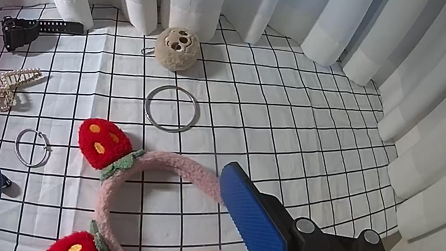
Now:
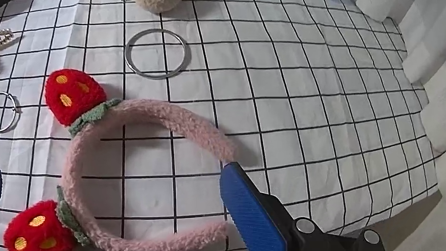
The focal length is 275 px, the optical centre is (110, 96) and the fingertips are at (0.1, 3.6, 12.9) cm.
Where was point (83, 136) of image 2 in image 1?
[114, 180]
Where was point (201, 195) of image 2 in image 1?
[202, 229]
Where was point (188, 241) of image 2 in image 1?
out of view
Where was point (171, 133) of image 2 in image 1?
[181, 179]
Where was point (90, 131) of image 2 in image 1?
[120, 176]
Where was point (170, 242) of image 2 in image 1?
out of view
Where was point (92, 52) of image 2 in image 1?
[116, 101]
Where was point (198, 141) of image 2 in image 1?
[203, 187]
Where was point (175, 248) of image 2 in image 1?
out of view
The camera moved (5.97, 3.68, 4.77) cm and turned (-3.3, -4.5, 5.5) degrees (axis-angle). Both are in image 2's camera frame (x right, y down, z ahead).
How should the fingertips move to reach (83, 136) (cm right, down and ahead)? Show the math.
Same point in image 1: (114, 180)
Lens distortion: small
With the camera's turn undone = (114, 180) rotated by (3.3, 4.5, -5.5) degrees = (143, 162)
Parallax in x = 143 − 83 = 60 px
Pixels from centre = 143 − 110 = 33 px
Depth = (focal length × move right − pixels from centre × move ahead) / parallax = (275 × 5.97 − 33 × 4.77) / 60 = (1641.75 − 157.41) / 60 = 1484.34 / 60 = 24.7 cm
Right of the camera = (x − centre x) × depth / focal length = (83 − 110) × 24.7 / 275 = -2.4 cm
Down from the camera = (y − centre y) × depth / focal length = (136 − 96) × 24.7 / 275 = 3.6 cm
Offset = (right, down, depth) − fingertips = (-2.4, 3.6, 24.7) − (0.1, 3.6, 12.9) = (-2.5, 0.0, 11.8) cm
Between the fingers? no
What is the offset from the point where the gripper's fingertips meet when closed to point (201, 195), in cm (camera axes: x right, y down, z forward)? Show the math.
Same point in image 1: (202, 229)
Lens distortion: too large to triangulate
Depth ≈ 23.4 cm
Right of the camera ≈ 8.5 cm
Down from the camera ≈ 9.2 cm
Offset = (right, down, depth) − fingertips = (8.5, 9.2, 23.4) − (0.1, 3.6, 12.9) = (8.4, 5.6, 10.5) cm
Between the fingers? no
